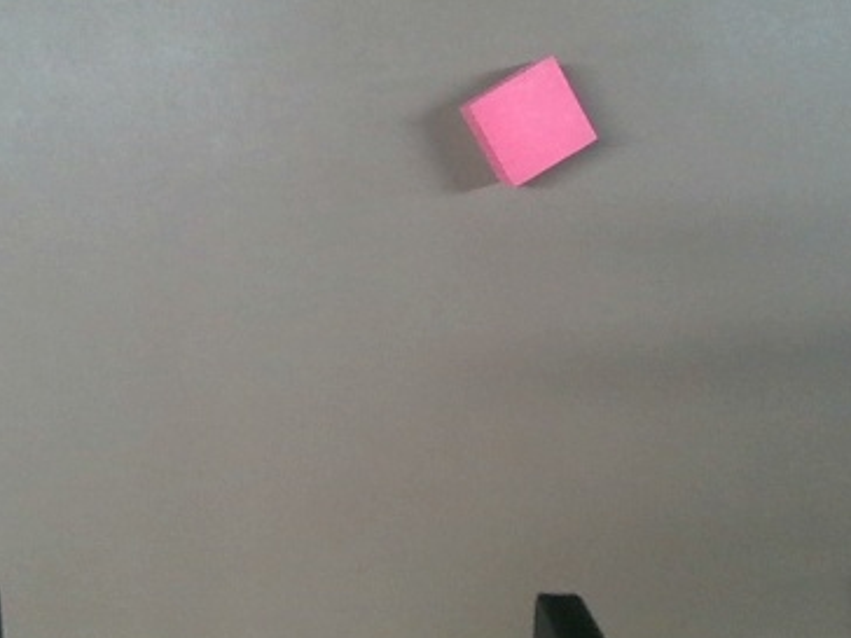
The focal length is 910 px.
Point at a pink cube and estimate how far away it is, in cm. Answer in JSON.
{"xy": [529, 122], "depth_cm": 55.8}
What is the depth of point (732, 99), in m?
0.60
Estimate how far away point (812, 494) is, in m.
0.65
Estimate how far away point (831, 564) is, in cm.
66.4
